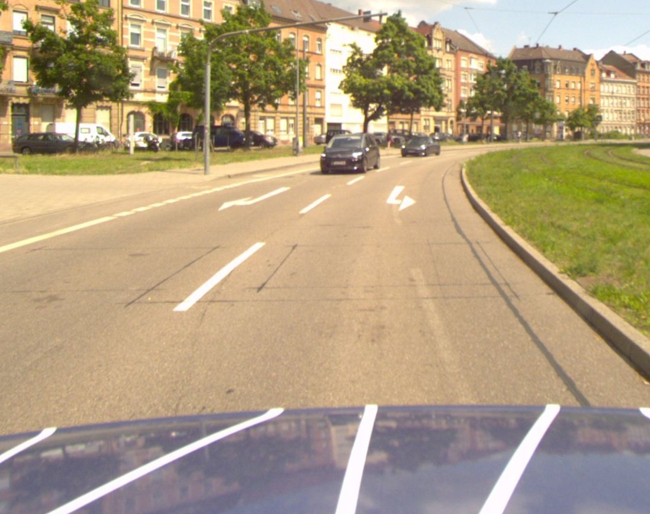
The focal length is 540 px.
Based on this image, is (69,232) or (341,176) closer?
(69,232)

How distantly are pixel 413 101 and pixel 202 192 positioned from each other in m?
37.0

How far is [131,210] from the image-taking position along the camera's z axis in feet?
42.6

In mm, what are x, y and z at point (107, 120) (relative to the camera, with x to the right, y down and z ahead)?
(-18663, -11957, 46841)

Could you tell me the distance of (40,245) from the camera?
9.22 metres

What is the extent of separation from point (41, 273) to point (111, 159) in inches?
966

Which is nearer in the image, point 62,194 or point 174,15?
point 62,194

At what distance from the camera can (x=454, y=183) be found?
16.3 meters

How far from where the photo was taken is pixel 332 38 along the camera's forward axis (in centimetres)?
6541

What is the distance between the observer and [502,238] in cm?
769

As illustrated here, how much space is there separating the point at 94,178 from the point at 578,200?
15.7 m

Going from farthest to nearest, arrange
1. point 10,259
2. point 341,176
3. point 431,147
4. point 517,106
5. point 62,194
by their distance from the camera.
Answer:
point 517,106 → point 431,147 → point 341,176 → point 62,194 → point 10,259

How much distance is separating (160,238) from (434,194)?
24.2 feet

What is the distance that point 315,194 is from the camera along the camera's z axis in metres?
14.9

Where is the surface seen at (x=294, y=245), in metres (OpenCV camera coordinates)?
(-0.43, -0.22, 8.36)

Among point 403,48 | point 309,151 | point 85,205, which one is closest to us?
point 85,205

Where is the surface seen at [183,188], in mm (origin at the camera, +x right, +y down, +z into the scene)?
(-4502, -2287, 17757)

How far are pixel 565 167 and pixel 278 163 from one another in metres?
14.4

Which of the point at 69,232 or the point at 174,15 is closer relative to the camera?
the point at 69,232

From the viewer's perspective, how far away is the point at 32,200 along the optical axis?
1423cm

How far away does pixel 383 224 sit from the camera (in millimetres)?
9811

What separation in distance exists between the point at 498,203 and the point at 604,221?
7.33ft

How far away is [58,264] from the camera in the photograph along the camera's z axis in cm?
778
